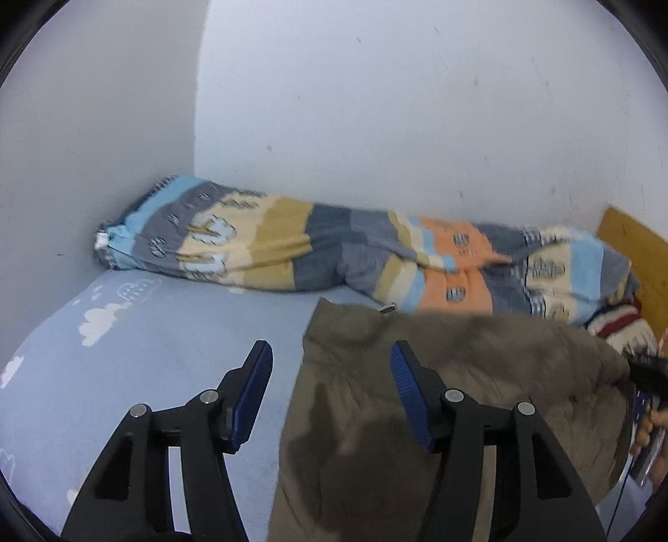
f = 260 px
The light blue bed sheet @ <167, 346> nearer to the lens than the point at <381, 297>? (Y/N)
Y.

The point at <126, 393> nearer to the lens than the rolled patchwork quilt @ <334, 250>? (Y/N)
Y.

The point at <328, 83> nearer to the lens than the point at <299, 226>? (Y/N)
N.

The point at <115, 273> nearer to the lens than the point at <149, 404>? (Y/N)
N.

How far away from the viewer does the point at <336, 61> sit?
Roughly 61.8cm.

